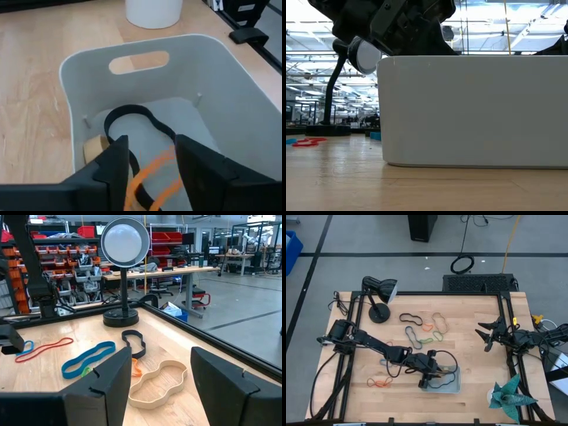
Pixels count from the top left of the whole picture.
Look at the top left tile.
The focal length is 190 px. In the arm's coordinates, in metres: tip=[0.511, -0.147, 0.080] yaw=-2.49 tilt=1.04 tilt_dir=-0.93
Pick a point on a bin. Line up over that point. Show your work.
Bin: at (249, 105)
Going straight down, the gripper lands at: (144, 183)
Error right in the picture ≈ 0.079 m
Error up in the picture ≈ 0.037 m
Picture right, in the arm's axes = (cos(yaw), sin(yaw)) = (cos(-2.49), sin(-2.49)) = (-0.795, -0.606)
Picture up, in the arm's axes = (-sin(yaw), cos(yaw)) = (0.606, -0.795)
Move = error right * picture right + error up * picture up = 0.079 * (-0.795, -0.606) + 0.037 * (0.606, -0.795) = (-0.040, -0.077) m
Target = tip + move = (0.511, -0.147) + (-0.040, -0.077) = (0.471, -0.224) m
Distance to move = sqrt((-0.040)^2 + (-0.077)^2) = 0.087 m
Lined up before the move (within 0.02 m)? 0.087 >= 0.02, so no
